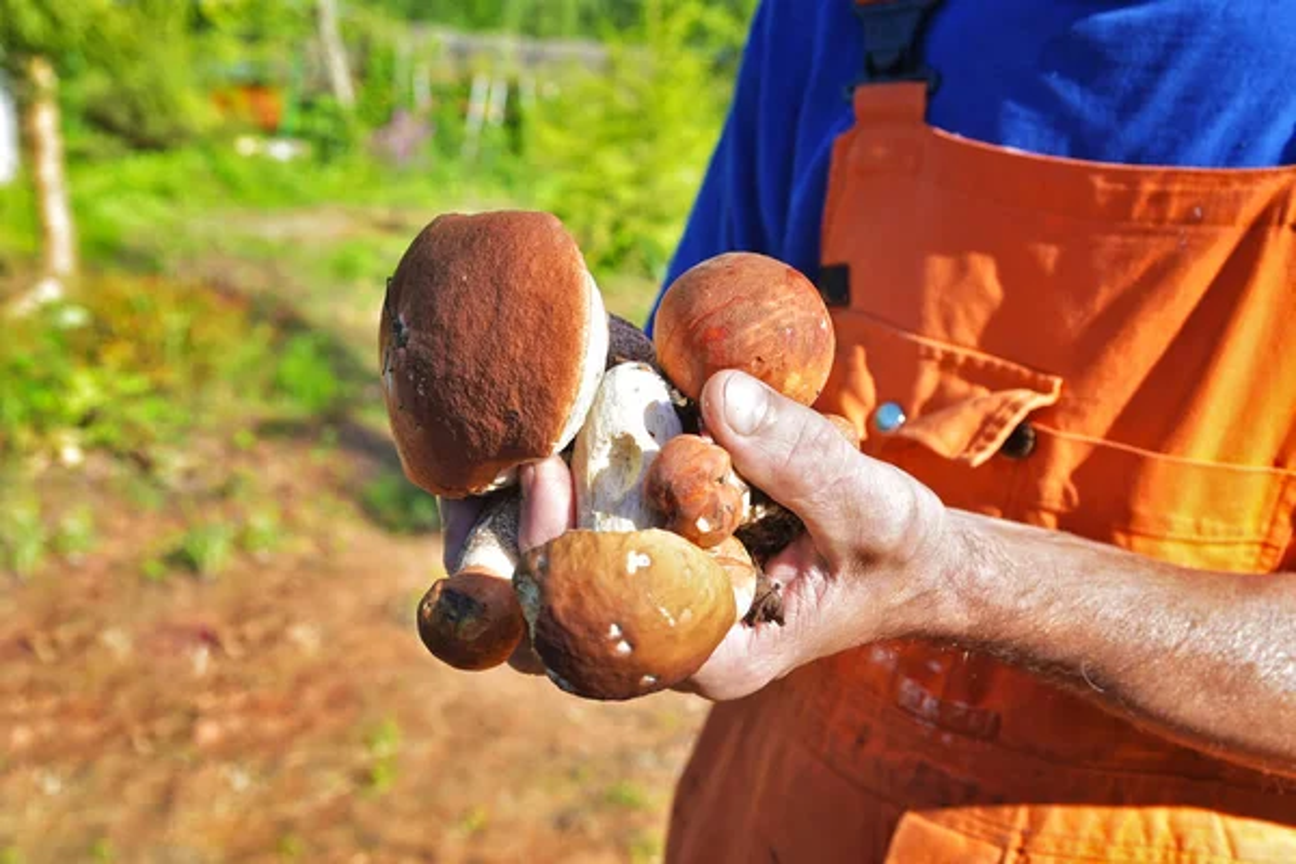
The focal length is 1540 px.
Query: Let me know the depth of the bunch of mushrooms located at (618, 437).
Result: approx. 18.6 inches
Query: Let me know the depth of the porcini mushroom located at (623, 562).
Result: approx. 16.2 inches
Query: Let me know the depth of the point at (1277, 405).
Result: approx. 19.7 inches
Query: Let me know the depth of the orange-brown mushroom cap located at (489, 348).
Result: approx. 18.1 inches
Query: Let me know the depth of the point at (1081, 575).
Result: approx. 19.7 inches
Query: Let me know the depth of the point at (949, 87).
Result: approx. 22.5 inches
